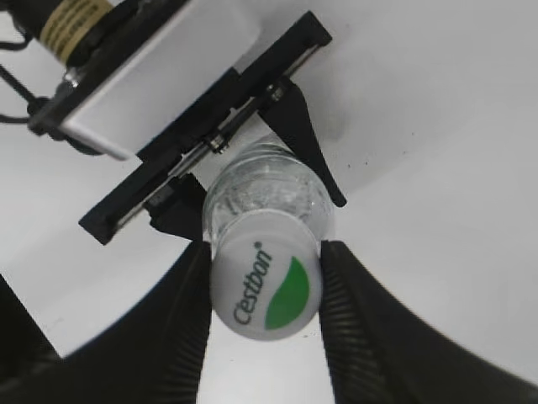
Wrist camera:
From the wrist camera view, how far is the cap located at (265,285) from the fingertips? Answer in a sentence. The cap located at (265,285) lies roughly 0.017 m from the fingertips.
